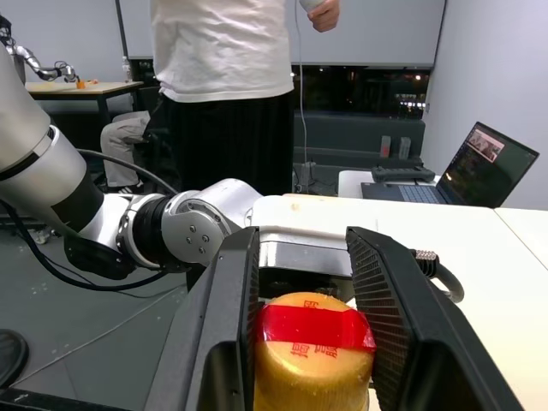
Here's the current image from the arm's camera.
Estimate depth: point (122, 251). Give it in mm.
approx. 275 mm
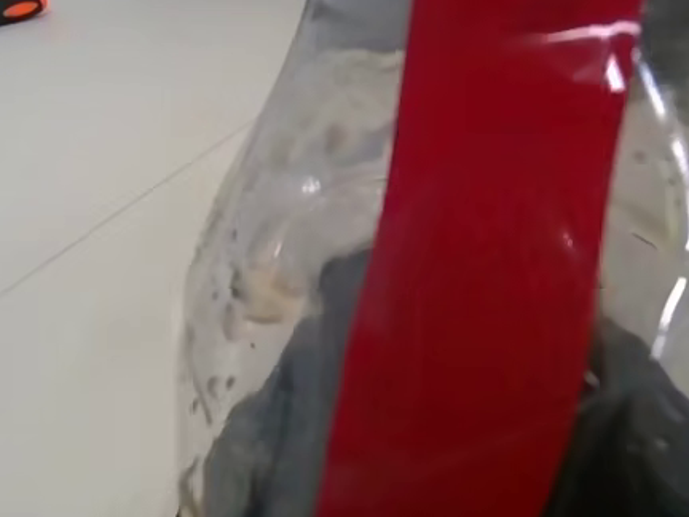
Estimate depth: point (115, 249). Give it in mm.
approx. 307 mm
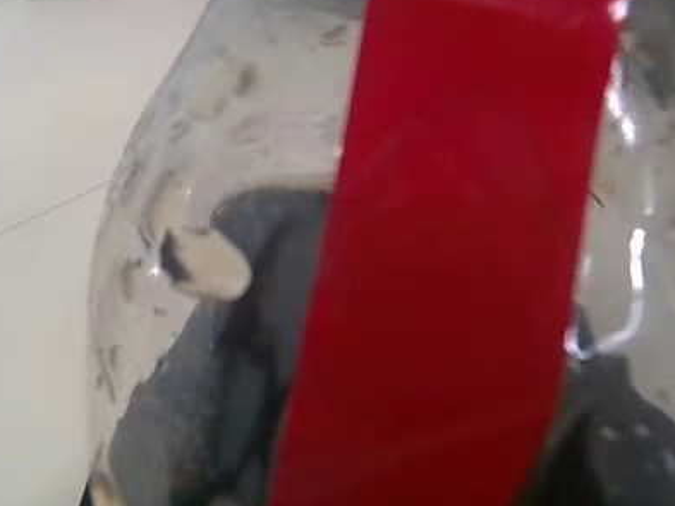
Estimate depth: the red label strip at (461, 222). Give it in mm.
approx. 69 mm
